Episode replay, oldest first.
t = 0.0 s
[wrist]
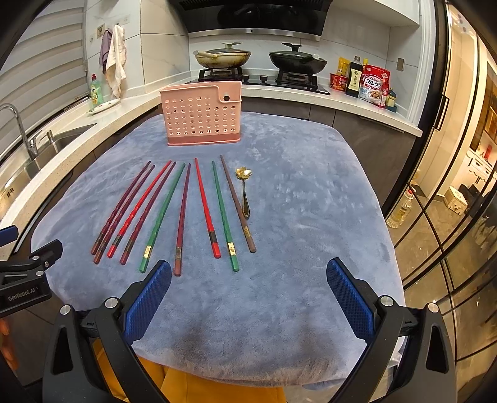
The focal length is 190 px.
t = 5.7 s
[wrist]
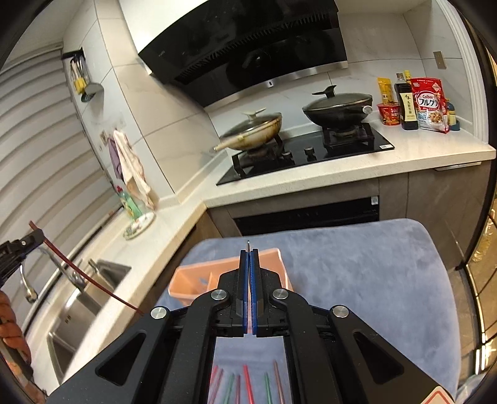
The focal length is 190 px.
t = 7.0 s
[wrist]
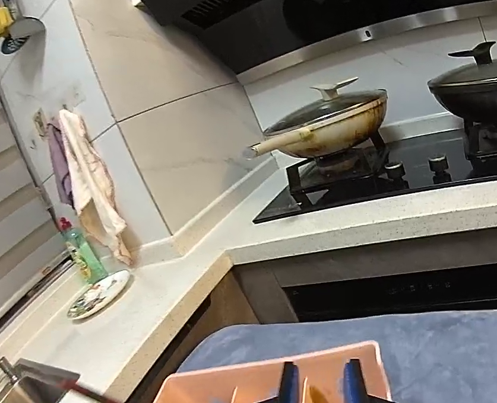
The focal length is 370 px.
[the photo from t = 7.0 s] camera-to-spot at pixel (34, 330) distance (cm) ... 90.8
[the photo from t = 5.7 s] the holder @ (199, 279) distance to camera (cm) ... 32.5
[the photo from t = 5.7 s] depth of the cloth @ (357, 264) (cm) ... 34.1
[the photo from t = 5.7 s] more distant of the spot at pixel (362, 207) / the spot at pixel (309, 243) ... spot at pixel (362, 207)
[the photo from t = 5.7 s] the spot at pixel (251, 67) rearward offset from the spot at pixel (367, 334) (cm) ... 74.8
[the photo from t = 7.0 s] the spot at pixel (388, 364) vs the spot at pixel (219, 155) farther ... spot at pixel (219, 155)
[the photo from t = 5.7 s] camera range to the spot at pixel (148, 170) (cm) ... 79.7
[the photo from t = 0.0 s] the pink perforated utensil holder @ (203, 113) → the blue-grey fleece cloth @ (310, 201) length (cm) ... 29.7
